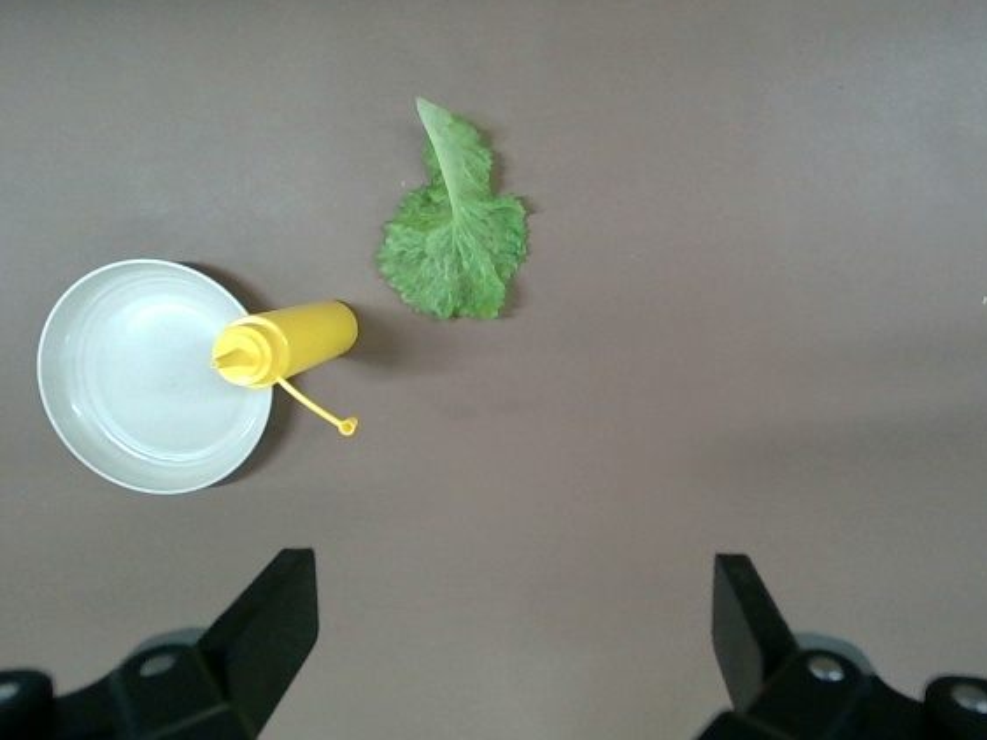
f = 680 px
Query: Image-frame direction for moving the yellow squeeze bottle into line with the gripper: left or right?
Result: Right.
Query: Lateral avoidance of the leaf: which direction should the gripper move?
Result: Right.
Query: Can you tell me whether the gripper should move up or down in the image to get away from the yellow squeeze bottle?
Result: Down.
